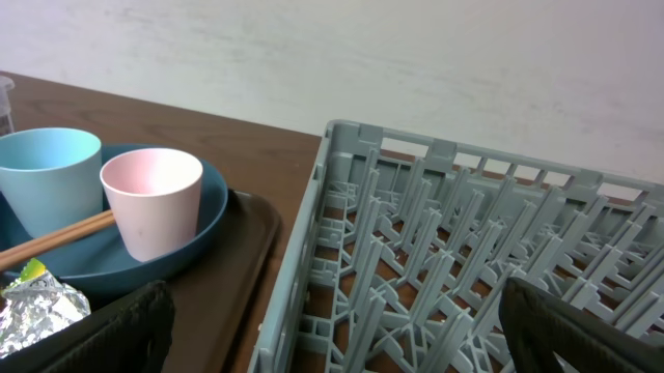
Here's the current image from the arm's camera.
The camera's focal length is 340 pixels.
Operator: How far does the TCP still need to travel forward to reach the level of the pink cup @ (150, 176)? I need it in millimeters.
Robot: about 205 mm
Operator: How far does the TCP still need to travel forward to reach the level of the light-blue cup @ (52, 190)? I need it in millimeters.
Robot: about 158 mm
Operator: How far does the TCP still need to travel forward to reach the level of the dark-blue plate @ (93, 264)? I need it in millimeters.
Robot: about 156 mm
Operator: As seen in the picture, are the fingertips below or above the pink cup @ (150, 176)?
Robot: below
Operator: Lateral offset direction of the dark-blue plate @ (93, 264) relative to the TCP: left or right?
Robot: left
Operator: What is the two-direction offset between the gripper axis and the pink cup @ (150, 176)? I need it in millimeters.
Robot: left by 162 mm; down by 47 mm
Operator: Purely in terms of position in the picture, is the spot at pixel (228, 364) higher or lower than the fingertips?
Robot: lower
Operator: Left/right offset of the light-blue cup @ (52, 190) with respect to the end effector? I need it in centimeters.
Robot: left by 21.4 cm
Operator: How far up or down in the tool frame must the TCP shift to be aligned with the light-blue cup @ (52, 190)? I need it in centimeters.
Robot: down by 3.9 cm
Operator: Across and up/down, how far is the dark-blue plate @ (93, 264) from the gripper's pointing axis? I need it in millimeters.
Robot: left by 200 mm; down by 108 mm
